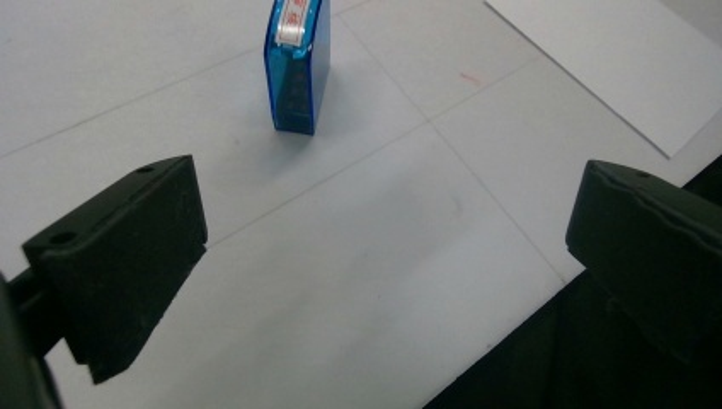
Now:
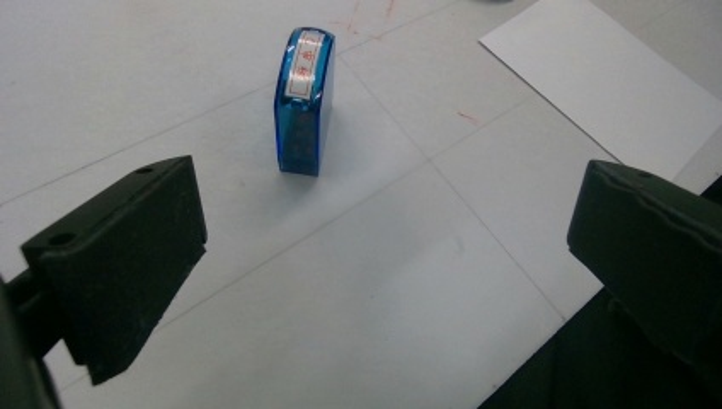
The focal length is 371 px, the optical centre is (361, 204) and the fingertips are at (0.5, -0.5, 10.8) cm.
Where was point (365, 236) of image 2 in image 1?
[360, 195]
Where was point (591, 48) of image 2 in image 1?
[604, 9]
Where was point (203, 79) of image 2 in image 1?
[199, 38]
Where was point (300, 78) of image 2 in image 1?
[291, 25]
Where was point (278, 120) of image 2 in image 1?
[269, 70]
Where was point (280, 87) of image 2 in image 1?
[269, 34]
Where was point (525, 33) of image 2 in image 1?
out of view
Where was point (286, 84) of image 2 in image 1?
[276, 31]
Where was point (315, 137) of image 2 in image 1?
[309, 93]
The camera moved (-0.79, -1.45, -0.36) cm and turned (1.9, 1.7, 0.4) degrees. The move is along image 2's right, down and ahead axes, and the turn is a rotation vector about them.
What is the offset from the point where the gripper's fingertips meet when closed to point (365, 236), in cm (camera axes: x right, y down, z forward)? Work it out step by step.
In image 1: (360, 195)
Lens distortion: small
Without the rotation = (360, 195) rotated by (-1.9, -1.7, -0.4) degrees = (349, 207)
Disparity in y = 207 - 236 = -29 px
Pixels from centre = 207 - 204 = 3 px
Depth = (focal length * move down - pixels from centre * move ahead) / disparity = (371 * (-1.45) - 3 * (-0.36)) / (-29) = (-537.95 - (-1.08)) / (-29) = -536.87 / (-29) = 18.5 cm
Right of the camera = (x - centre x) * depth / focal length = (365 - 361) * 18.5 / 371 = 0.2 cm
Down from the camera = (y - centre y) * depth / focal length = (236 - 204) * 18.5 / 371 = 1.6 cm
Offset = (right, down, depth) - fingertips = (0.2, 1.6, 18.5) - (0.5, -0.5, 10.8) = (-0.3, 2.1, 7.7) cm
If I closed now, would that point be between the fingertips? no
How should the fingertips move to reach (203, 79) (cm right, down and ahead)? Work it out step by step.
In image 1: (199, 38)
Lens distortion: small
Without the rotation = (199, 38) rotated by (-1.9, -1.7, -0.4) degrees = (187, 52)
Disparity in y = 52 - 79 = -27 px
Pixels from centre = 52 - 204 = -152 px
Depth = (focal length * move down - pixels from centre * move ahead) / disparity = (371 * (-1.45) - (-152) * (-0.36)) / (-27) = (-537.95 - 54.72) / (-27) = -592.67 / (-27) = 22.0 cm
Right of the camera = (x - centre x) * depth / focal length = (203 - 361) * 22.0 / 371 = -9.4 cm
Down from the camera = (y - centre y) * depth / focal length = (79 - 204) * 22.0 / 371 = -7.4 cm
Offset = (right, down, depth) - fingertips = (-9.4, -7.4, 22.0) - (0.5, -0.5, 10.8) = (-9.9, -6.9, 11.2) cm
If I closed now, would that point be between the fingertips? no
